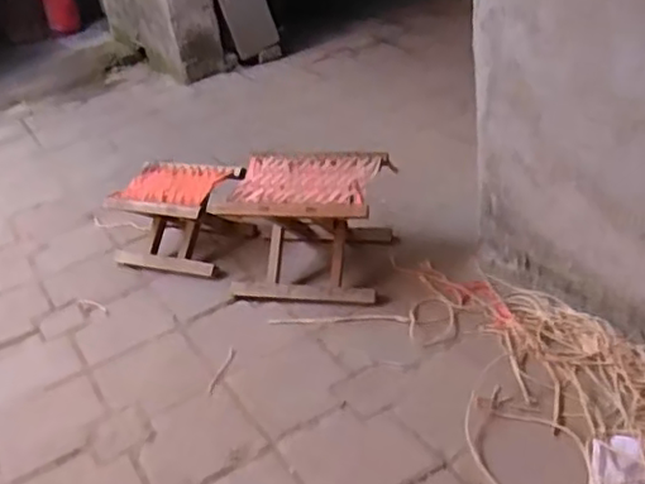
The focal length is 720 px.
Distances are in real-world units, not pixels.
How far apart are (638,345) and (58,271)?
133.3 cm

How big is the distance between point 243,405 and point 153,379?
0.21 m

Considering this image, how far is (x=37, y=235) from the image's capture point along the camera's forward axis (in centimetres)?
195.1

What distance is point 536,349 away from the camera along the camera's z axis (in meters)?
1.35

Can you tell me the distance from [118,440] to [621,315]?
948 millimetres

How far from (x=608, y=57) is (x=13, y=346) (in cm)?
130.9

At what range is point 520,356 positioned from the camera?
52.90 inches

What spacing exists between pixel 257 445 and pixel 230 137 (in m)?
1.54

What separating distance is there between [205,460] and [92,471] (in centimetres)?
19.2

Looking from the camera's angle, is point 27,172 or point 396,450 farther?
point 27,172

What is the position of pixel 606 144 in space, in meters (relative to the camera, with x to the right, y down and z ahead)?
(0.480, -0.165, 1.210)

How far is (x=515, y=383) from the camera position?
1270 mm

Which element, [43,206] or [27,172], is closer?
[43,206]

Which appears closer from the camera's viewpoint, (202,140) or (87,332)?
(87,332)

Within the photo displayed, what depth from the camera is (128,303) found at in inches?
64.77

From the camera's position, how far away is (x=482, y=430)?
3.929 feet

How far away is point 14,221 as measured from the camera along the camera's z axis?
2.08m

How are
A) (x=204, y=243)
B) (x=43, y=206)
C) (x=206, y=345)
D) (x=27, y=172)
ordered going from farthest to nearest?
(x=27, y=172)
(x=43, y=206)
(x=204, y=243)
(x=206, y=345)

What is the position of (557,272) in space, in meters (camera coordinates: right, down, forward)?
(0.472, 0.061, 1.445)

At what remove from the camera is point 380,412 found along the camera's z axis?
1264 mm

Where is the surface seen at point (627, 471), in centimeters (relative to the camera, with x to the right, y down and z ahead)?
(46.4, 35.0, 109.9)

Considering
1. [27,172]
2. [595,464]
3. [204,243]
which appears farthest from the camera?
[27,172]

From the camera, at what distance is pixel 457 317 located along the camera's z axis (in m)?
1.45
